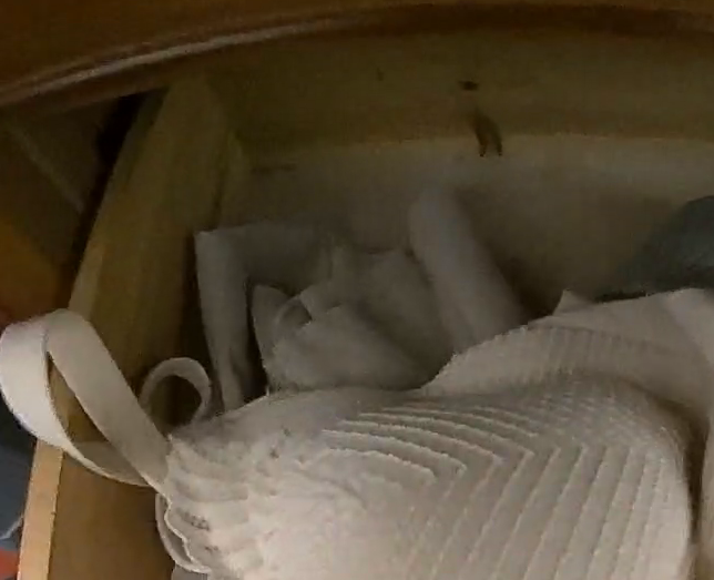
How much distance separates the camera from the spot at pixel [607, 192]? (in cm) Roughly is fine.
25cm
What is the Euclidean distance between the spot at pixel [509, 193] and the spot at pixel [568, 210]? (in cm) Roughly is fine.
2cm
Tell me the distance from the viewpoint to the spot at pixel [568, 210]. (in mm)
245mm
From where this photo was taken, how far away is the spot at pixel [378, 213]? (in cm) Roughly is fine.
26cm
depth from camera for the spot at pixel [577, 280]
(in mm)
234mm
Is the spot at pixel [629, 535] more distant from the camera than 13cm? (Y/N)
N
